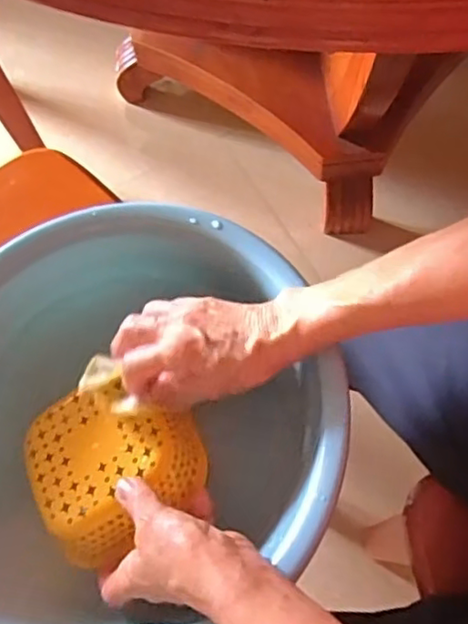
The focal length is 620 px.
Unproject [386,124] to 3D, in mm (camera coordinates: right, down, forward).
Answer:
(237, -295, 907)

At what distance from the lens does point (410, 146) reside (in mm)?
1233

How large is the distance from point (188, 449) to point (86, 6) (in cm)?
32.2

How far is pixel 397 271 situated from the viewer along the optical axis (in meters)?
0.402

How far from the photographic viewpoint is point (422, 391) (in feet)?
1.768

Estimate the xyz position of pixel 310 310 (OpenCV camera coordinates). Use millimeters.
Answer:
(53, -5, 427)

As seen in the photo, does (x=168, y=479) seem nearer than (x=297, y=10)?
No

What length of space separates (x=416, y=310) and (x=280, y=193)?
0.781 meters

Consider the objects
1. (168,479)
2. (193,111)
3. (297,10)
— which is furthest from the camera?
(193,111)

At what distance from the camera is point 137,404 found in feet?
1.532

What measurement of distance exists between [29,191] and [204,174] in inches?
21.43

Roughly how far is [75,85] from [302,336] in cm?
104.2

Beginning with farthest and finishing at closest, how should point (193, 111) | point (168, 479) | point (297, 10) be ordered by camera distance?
point (193, 111) → point (168, 479) → point (297, 10)

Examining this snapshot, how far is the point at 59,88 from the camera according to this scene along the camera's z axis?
1263 millimetres

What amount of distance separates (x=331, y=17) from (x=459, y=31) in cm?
7.8

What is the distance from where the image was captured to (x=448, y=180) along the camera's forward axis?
1.298 meters

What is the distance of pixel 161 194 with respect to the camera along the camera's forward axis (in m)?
1.133

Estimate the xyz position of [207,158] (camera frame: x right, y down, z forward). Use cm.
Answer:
(-5.1, -30.6, 116.8)

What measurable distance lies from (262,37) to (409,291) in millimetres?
185

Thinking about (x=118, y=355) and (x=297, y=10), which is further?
(x=118, y=355)

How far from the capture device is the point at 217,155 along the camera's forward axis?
46.08 inches

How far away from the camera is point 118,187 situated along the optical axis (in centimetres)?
112.6
